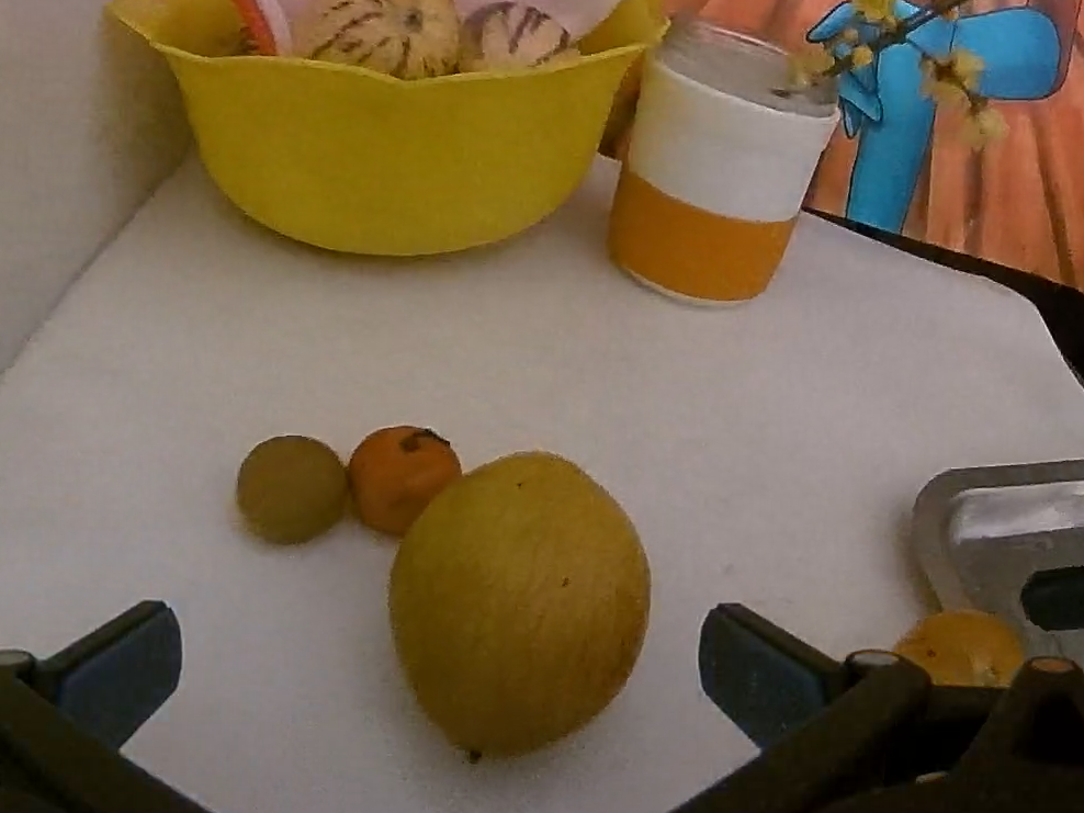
Q1. Which of the small orange or the yellow bowl is the shorter distance from the camera?
A1. the small orange

Q2. Which of the small green fruit at (291, 488) or the metal tray is the shorter distance from the camera?
A2. the small green fruit

Q3. Please give distance of the large yellow fruit at (518, 601) from the small green fruit at (291, 488). I need it in inches. No need to be exact. Don't use digits.
A3. three inches

Q4. Please compute the straight-line distance between the white table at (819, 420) and the small orange at (405, 477). I need it in inches. No need to be exact. Don't use digits.
A4. seven inches

